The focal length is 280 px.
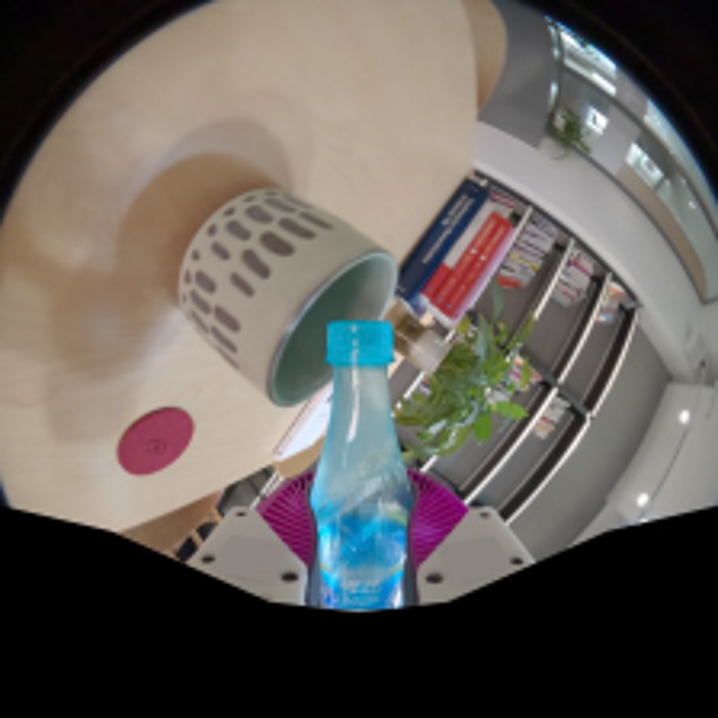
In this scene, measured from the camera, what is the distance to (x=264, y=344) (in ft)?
0.335

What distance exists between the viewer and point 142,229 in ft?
0.300

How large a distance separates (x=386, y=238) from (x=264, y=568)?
0.337 m

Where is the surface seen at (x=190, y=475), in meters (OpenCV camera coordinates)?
(-0.207, 0.144, 0.273)

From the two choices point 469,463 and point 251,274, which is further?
point 469,463

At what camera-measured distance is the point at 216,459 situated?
31.1 centimetres

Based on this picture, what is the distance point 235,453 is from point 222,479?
0.066 m

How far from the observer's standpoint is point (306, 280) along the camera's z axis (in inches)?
3.89

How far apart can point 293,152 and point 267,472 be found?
107.36 inches

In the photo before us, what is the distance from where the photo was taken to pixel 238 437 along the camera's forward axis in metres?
0.329

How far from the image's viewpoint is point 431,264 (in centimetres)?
40.9

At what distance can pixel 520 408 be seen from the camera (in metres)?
0.563

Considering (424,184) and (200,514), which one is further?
(200,514)

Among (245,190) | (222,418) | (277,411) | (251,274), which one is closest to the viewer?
(251,274)

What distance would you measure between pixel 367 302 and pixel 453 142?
29.4cm

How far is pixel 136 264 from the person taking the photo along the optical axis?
3.95 inches

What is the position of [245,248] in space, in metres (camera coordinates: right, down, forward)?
(-0.048, -0.046, 0.105)

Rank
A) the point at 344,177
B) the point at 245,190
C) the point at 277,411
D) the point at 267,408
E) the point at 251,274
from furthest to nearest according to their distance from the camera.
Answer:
the point at 277,411 > the point at 267,408 > the point at 344,177 > the point at 245,190 > the point at 251,274

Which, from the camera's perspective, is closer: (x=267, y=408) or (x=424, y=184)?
(x=424, y=184)

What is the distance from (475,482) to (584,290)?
169.1 cm

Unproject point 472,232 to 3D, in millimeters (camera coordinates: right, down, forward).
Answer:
(184, -206, 399)

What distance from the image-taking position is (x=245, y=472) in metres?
0.432
